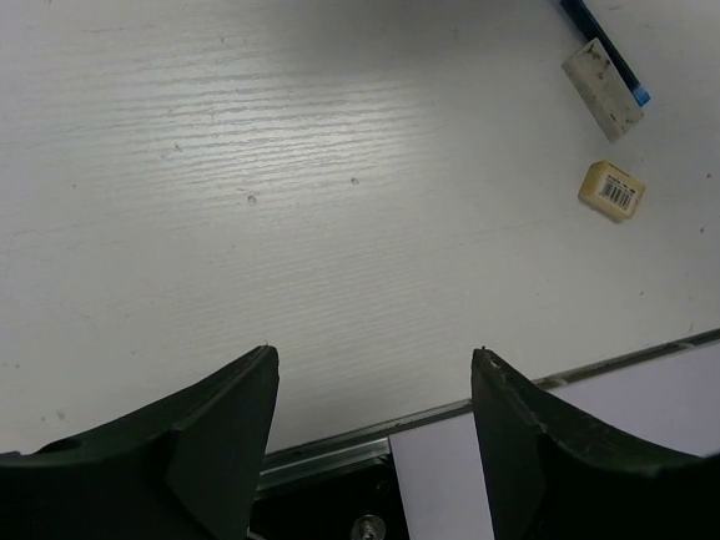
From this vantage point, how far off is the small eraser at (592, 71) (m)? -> 0.274 m
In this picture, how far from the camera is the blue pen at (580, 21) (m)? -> 0.277 m
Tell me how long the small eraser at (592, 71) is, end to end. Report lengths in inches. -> 2.1 in
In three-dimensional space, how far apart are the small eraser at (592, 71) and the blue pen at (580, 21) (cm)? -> 3.0 cm
